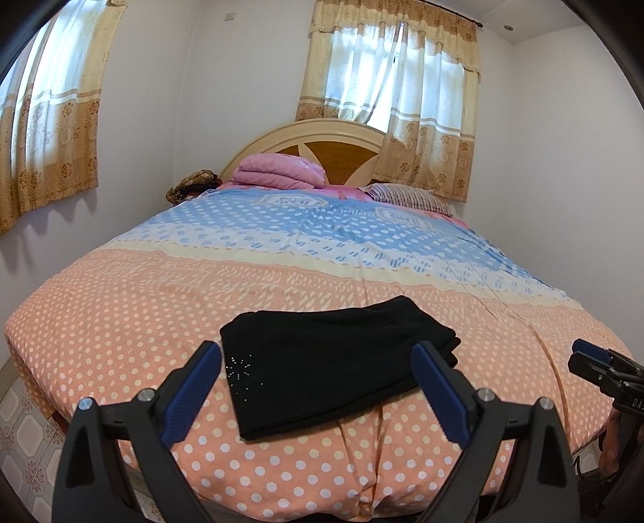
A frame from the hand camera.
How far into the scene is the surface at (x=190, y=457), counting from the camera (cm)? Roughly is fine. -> 17 centimeters
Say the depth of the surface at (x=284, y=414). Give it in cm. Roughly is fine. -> 21 centimeters
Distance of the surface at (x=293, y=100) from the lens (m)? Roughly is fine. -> 1.64 meters
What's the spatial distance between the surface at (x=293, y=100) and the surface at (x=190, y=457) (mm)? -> 2168 millimeters
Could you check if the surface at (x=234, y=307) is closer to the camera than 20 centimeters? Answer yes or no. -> no
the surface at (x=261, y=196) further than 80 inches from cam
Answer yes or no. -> no
